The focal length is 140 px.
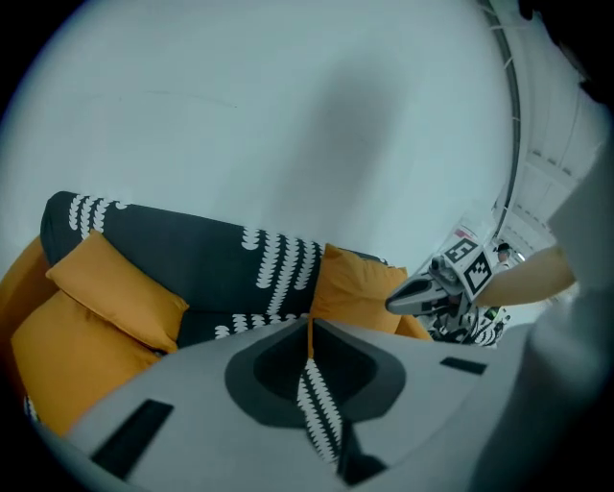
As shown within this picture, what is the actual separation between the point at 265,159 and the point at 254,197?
0.10 m

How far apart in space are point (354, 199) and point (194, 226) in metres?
0.50

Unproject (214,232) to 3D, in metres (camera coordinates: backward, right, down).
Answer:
(-0.345, -0.250, -0.039)

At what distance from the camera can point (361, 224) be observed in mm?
562

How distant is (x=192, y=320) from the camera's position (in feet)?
1.20

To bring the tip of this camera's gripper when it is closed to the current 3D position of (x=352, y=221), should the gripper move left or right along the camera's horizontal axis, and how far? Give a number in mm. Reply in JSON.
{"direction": "right", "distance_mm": 161}

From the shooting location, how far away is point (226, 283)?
1.315 ft

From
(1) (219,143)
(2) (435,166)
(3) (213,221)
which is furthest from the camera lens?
(2) (435,166)

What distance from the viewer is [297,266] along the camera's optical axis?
474 mm

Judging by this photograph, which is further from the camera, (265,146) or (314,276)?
(314,276)

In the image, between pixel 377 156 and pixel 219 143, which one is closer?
pixel 219 143

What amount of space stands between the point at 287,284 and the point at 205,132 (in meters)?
0.50

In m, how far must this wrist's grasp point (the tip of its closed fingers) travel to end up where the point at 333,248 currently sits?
0.34

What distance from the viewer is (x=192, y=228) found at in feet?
1.03

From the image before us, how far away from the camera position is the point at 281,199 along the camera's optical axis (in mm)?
410

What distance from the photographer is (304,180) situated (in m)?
0.40

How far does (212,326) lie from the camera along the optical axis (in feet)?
1.28

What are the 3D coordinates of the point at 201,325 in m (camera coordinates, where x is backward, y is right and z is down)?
(-0.371, -0.344, 0.253)

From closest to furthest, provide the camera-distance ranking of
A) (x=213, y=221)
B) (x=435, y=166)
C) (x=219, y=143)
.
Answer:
(x=219, y=143) < (x=213, y=221) < (x=435, y=166)

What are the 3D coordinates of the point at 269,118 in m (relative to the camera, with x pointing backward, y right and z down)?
(-0.276, -0.095, -0.309)

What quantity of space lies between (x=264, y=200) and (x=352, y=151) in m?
0.30

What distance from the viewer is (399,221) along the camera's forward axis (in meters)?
0.63

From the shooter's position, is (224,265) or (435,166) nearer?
(224,265)

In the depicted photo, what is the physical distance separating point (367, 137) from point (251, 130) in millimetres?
334

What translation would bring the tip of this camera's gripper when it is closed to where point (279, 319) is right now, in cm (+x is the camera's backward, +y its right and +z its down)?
(-41.7, -12.1, 23.1)

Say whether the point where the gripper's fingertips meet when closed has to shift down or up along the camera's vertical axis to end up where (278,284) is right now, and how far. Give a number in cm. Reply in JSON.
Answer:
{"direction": "down", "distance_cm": 7.4}

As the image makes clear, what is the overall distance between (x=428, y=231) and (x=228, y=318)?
45.51 inches
